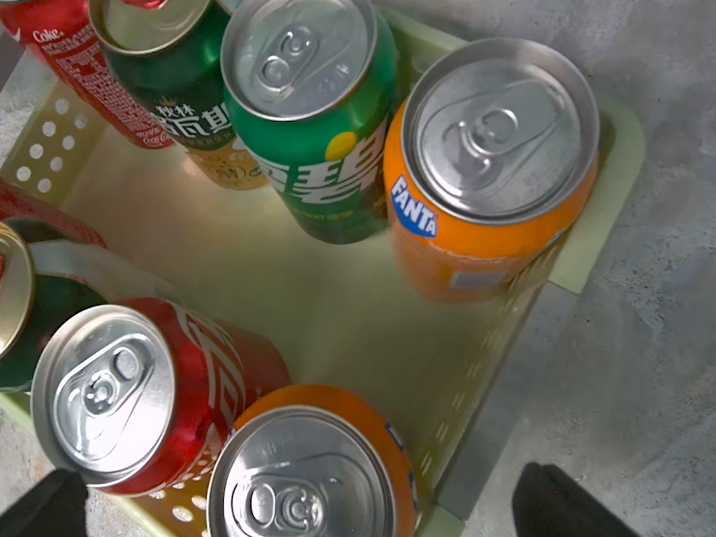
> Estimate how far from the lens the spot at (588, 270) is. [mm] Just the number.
166
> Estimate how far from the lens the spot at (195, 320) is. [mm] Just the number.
160
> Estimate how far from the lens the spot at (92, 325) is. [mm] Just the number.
143
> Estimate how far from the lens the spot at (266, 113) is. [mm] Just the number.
159
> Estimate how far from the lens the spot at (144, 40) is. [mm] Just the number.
170
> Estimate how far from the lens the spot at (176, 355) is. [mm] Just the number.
139
